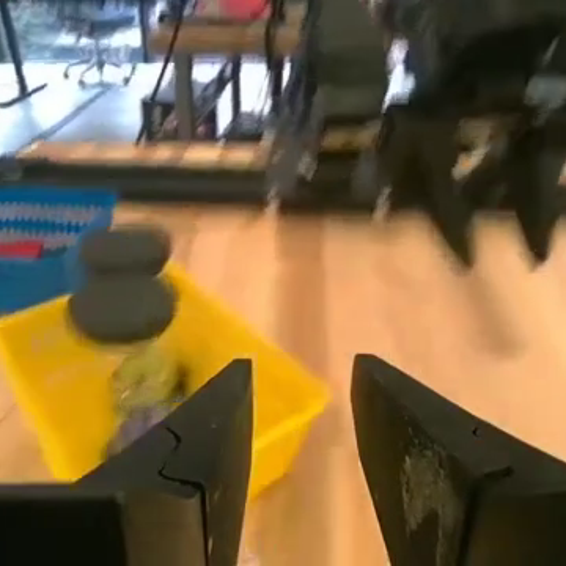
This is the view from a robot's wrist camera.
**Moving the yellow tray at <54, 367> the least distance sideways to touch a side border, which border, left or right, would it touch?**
Left.

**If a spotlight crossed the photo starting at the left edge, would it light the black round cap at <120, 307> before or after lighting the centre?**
Before.

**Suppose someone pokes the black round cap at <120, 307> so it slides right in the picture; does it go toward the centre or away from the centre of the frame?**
Toward the centre.

